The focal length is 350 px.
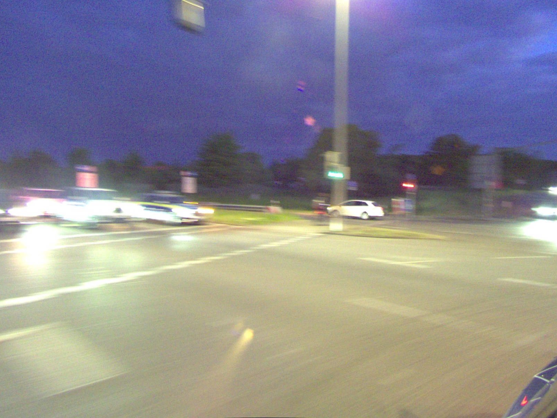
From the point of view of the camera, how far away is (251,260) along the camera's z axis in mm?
8007

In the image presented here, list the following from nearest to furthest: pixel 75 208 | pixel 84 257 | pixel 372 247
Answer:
pixel 84 257 → pixel 372 247 → pixel 75 208

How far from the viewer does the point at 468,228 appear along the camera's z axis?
769 inches

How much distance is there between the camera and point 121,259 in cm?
740

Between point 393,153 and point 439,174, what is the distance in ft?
53.0

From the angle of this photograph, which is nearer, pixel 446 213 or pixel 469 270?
pixel 469 270

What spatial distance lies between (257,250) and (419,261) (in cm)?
407

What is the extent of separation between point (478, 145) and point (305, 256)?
6255 cm

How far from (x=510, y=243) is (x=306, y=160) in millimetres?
35939

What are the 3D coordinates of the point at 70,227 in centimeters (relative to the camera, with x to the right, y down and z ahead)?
(-858, 73, 1396)

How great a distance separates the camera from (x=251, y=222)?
58.5ft

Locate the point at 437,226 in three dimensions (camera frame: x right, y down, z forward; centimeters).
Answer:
(908, 96, 2014)

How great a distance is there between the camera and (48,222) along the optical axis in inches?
625

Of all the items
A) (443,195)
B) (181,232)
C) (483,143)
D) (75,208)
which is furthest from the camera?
(483,143)

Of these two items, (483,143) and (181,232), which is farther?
(483,143)

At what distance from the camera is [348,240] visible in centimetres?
1248

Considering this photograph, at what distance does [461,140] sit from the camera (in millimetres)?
60799

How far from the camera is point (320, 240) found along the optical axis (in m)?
12.1

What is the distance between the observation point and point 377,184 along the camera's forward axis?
4630 cm

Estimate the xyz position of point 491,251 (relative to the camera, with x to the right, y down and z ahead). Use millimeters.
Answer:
(6333, 1225, 10529)

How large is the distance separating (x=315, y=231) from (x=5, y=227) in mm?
12367

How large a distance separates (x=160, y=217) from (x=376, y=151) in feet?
111

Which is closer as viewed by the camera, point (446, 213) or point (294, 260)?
point (294, 260)
